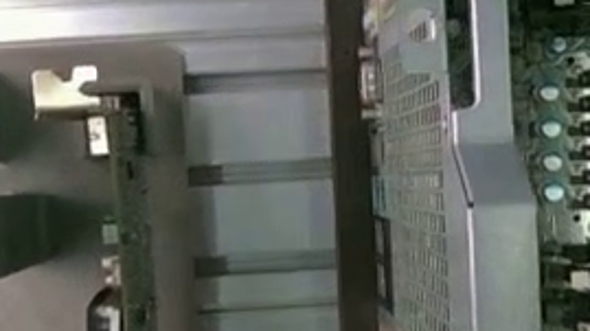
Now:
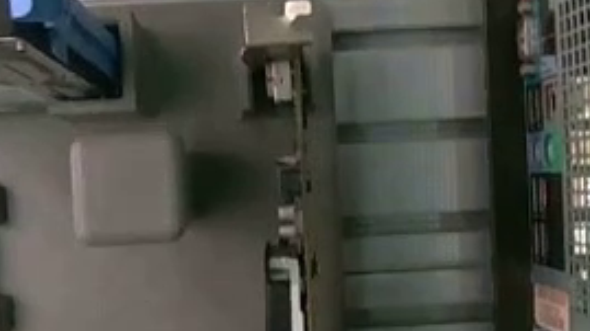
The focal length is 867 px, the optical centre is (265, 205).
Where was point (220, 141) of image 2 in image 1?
[70, 184]
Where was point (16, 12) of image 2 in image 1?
out of view
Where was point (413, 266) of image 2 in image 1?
[267, 305]
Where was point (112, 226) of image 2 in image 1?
out of view
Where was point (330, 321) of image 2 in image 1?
out of view
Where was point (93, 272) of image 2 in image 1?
out of view
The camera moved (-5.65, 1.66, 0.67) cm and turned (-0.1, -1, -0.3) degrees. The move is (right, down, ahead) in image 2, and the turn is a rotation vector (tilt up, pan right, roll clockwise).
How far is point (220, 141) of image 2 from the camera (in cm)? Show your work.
Same point in image 1: (70, 184)
Lens distortion: small
Without the rotation = (70, 184) rotated by (0.1, 1, 0.3) degrees = (86, 182)
Parallax in x = 86 - 220 = -134 px
Pixels from centre = 86 - 265 = -179 px
Depth = (focal length * move right - pixels from centre * move ahead) / parallax = (867 * (-5.65) - (-179) * 0.67) / (-134) = (-4898.55 - (-119.93)) / (-134) = -4778.62 / (-134) = 35.7 cm
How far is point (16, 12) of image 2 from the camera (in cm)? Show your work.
Same point in image 1: out of view, so can't triangulate
Depth ≈ 20.6 cm
